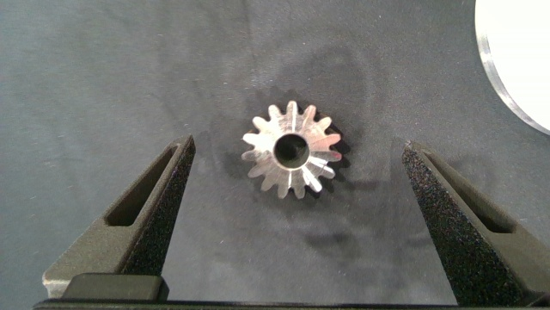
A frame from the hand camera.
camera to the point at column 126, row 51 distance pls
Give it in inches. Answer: 5.4 inches
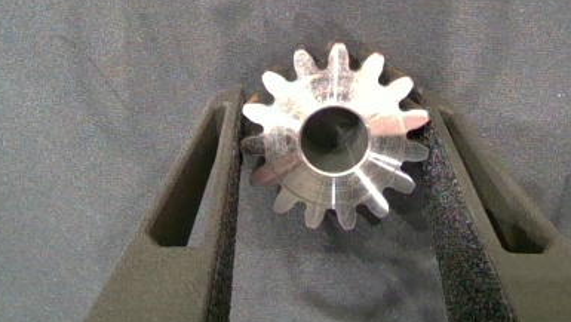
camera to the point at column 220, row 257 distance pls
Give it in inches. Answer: 3.0 inches
